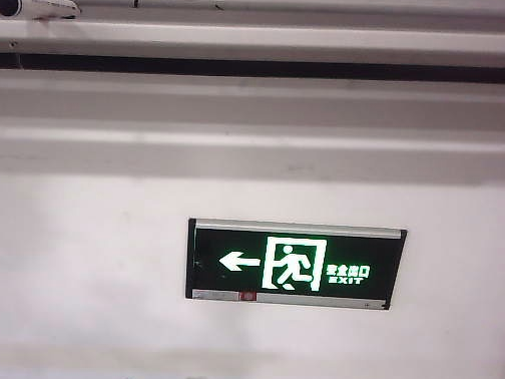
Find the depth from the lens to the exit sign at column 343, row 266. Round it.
81 centimeters
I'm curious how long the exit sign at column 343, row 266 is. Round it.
37 centimeters
